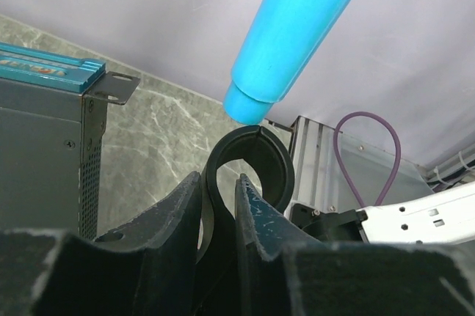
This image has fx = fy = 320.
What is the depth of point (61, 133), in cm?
16.0
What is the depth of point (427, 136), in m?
0.580
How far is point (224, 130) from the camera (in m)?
0.545
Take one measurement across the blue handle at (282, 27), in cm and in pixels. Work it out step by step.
Actual span ≈ 2.9 cm
Edges: (258, 11), (315, 49)
Span in the image = √((315 − 258)² + (49 − 11)²) = 69 px
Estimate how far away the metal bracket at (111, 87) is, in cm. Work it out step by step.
Actual span ≈ 2.0 cm
Edges: (93, 83), (132, 92)
Span in the image = √((132 − 93)² + (92 − 83)²) = 40 px
Distance = focal length × actual span / span in the image = 320 × 2.0 / 40 = 16.0 cm
